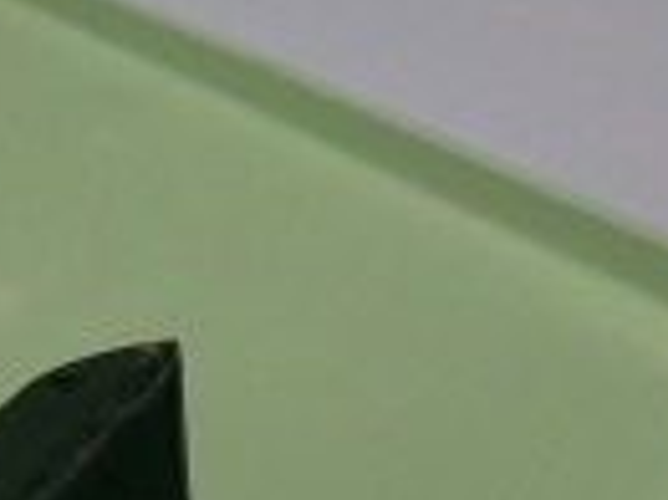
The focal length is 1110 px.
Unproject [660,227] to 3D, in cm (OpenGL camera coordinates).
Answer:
(7.5, 0.5, -24.7)

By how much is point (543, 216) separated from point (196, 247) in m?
0.076

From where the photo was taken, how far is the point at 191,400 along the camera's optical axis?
21.7 cm

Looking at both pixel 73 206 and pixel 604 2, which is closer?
pixel 73 206

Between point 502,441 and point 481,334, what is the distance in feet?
0.093

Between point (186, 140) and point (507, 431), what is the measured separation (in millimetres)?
121

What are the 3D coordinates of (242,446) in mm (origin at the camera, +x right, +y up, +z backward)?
(-16, -36, -205)

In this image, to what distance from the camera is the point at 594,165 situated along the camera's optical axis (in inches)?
10.51

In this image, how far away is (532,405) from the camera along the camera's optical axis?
0.205 m

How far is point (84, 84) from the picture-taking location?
0.306 meters

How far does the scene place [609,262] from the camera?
22.9 centimetres

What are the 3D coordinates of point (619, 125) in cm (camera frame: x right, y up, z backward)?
(7.3, 3.2, -27.9)

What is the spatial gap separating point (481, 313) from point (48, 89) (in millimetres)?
142

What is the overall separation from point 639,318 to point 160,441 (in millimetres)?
150

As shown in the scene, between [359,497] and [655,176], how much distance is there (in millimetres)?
117

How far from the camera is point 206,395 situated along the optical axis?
0.711ft

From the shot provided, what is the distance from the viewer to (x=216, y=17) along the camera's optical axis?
1.108ft

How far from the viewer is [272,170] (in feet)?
0.886

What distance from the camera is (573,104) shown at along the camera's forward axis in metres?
0.289
